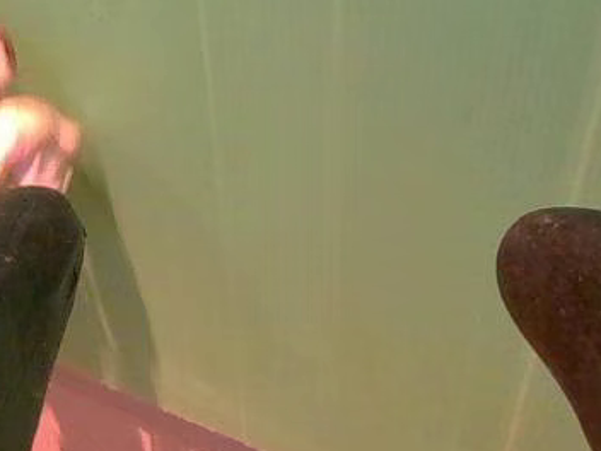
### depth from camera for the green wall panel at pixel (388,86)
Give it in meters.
The green wall panel at pixel (388,86) sits about 0.218 m away.

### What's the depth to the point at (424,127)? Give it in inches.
Depth: 8.7 in.

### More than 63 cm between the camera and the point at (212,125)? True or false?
false

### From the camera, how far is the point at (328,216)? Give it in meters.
It's 0.258 m away.

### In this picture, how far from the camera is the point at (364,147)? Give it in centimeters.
23.4 cm, roughly.

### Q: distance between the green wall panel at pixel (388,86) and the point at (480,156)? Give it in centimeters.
Close to 3.6 cm.

